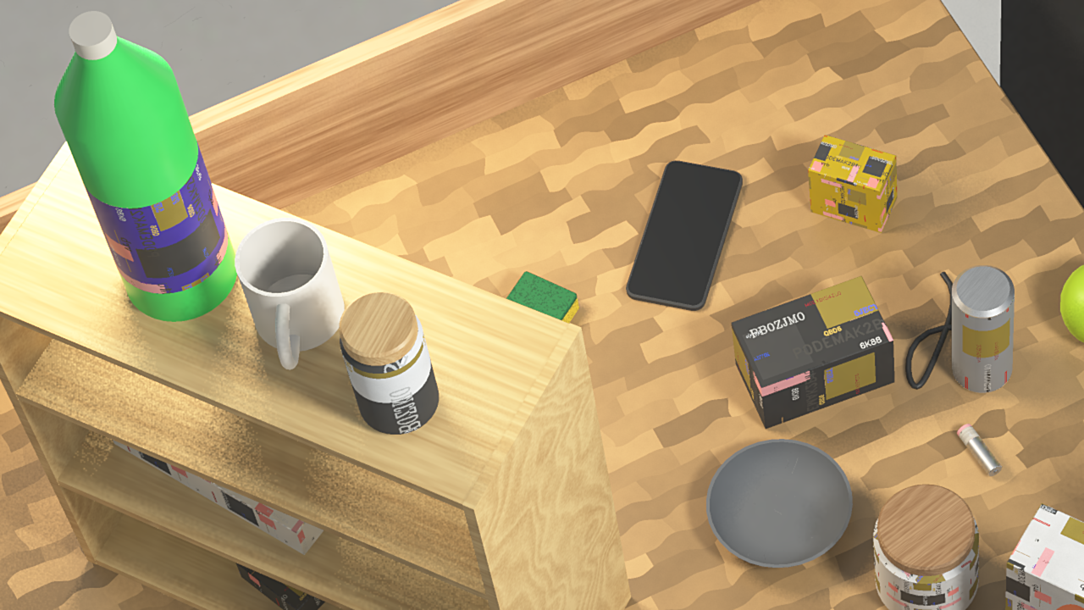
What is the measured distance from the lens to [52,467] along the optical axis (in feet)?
8.968

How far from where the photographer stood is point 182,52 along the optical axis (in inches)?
164.37

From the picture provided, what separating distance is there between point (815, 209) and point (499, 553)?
66.8cm

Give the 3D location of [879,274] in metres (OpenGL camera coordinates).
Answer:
(0.305, 0.028, -2.950)

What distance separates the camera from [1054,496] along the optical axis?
9.224 ft

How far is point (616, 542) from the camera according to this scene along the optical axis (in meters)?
2.707

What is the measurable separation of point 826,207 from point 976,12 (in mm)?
1167

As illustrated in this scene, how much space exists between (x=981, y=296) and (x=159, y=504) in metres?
0.715

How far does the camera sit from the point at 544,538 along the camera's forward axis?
2532 mm

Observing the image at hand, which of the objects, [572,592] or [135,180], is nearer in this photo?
[135,180]

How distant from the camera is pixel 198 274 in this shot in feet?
7.987

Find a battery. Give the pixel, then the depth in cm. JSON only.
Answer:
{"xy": [979, 450], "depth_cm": 282.7}

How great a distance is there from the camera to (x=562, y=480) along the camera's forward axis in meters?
2.522

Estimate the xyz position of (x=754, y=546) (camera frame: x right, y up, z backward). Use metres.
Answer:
(0.183, -0.208, -2.810)

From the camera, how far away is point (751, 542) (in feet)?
9.230

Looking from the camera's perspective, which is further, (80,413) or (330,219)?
(330,219)

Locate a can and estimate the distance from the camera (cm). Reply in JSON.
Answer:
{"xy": [982, 328], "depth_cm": 277.7}

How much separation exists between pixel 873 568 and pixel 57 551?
72.0 cm

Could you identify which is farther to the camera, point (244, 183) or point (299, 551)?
point (244, 183)
